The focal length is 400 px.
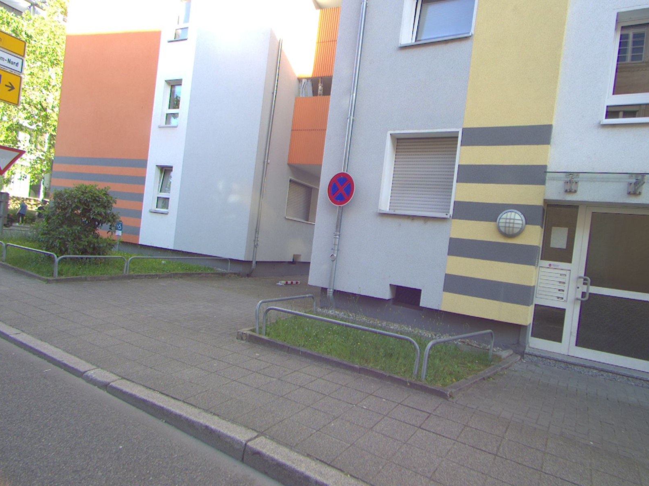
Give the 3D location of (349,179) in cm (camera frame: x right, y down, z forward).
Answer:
(46, -107, 705)

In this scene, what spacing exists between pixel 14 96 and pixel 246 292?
7529 millimetres

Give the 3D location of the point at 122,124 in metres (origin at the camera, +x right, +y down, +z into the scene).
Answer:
(-7.21, -4.08, 14.80)

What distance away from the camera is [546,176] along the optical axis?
18.1 feet

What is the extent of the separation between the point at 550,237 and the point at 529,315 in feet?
3.98

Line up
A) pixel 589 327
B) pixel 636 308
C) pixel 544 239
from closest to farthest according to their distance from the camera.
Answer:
1. pixel 636 308
2. pixel 589 327
3. pixel 544 239

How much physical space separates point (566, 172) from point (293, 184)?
33.1 ft

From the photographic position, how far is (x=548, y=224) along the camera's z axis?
5.86 metres

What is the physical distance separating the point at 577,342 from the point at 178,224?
11561mm

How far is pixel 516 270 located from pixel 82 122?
54.1ft

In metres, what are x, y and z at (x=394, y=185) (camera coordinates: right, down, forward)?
(1.26, -0.99, 7.11)

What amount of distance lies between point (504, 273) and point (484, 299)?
477 millimetres

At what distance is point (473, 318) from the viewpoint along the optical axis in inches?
240

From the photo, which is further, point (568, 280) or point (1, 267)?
point (1, 267)

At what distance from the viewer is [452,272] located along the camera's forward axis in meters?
6.18

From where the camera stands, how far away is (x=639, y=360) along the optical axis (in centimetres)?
516

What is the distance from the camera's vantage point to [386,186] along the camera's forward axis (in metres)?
7.00

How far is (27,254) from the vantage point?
10.0 meters

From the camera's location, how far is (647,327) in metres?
5.12

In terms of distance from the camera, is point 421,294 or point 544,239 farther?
point 421,294

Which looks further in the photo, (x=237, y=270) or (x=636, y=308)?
(x=237, y=270)

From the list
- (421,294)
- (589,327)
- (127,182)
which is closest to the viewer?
(589,327)

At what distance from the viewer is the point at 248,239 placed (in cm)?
1203
